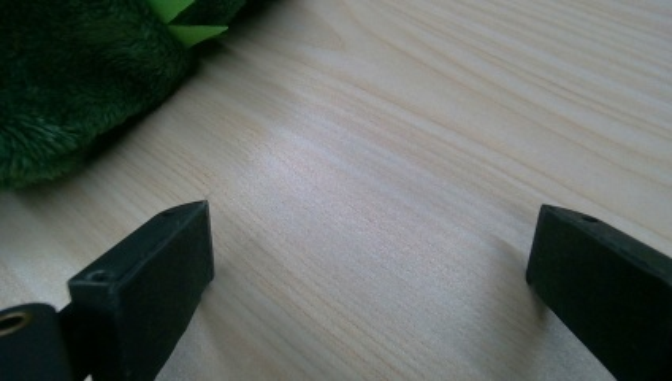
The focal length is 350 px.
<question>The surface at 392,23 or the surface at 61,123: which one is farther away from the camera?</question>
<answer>The surface at 392,23</answer>
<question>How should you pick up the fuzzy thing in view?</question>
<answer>Close my fingers gently around its soft body and avoid tugging on the pointed pieces.</answer>
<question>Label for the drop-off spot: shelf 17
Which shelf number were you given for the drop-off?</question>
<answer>The drop-off is shelf 17.</answer>
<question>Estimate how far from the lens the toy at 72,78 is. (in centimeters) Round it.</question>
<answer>10cm</answer>
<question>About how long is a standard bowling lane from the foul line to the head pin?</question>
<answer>It is 60 feet, or about 18.3 metres.</answer>
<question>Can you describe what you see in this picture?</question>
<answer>I see a pale wood-grain surface with a fuzzy dark green item with bright green pointed pieces at the top left, and my two black gripper fingers at the lower edges.</answer>
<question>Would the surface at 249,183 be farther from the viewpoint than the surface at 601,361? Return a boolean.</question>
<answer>True</answer>
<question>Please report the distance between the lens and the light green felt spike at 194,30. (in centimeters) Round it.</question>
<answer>12cm</answer>
